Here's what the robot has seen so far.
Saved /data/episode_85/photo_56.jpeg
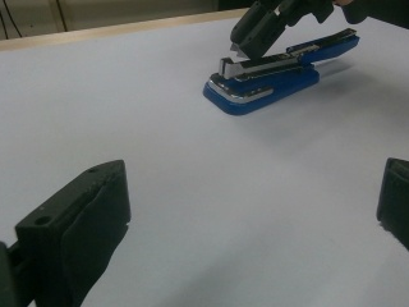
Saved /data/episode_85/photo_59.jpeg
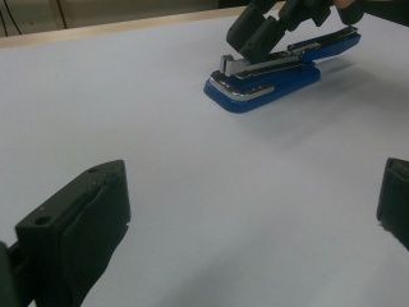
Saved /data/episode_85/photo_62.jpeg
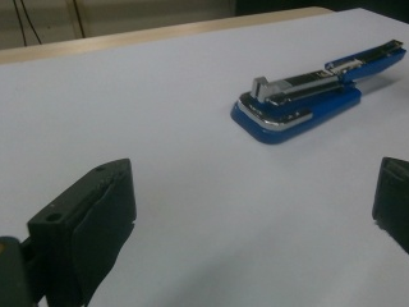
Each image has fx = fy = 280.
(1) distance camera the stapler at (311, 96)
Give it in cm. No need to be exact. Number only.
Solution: 24
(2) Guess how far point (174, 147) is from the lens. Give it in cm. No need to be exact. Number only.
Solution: 21
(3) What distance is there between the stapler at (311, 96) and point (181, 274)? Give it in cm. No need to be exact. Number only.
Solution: 18
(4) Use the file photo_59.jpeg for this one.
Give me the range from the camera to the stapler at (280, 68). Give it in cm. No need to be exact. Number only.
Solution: 28
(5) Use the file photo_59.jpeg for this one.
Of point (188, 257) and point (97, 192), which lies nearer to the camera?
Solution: point (97, 192)
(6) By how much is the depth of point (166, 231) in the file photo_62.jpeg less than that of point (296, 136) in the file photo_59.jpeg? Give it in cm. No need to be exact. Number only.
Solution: 7
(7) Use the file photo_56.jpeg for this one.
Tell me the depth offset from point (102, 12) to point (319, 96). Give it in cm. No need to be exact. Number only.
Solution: -109
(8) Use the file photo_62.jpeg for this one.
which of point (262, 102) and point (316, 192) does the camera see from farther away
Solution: point (262, 102)
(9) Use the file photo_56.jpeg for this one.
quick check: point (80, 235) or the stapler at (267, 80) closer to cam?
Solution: point (80, 235)
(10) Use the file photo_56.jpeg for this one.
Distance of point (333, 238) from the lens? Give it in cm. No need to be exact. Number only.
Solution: 16
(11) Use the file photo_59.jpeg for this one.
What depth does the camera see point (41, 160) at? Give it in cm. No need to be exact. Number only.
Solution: 20
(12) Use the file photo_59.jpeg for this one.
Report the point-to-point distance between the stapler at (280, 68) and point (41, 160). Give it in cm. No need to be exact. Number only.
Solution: 22
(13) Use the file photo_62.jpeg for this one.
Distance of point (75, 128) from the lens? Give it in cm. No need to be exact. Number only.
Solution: 23
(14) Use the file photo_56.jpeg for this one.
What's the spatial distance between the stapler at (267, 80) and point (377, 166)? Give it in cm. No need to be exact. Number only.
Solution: 13
